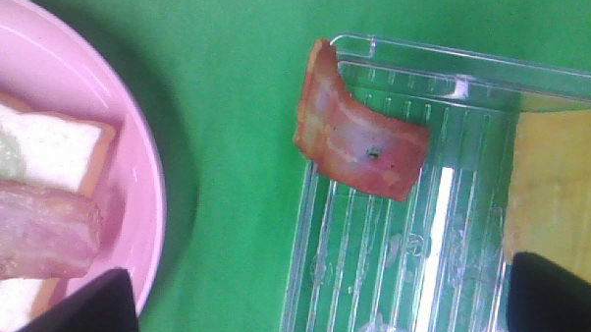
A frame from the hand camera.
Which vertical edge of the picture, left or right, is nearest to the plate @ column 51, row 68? left
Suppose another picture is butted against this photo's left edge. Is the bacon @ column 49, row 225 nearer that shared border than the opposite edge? yes
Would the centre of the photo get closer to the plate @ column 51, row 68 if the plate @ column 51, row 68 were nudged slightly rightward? yes
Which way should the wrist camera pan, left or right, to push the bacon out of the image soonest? right
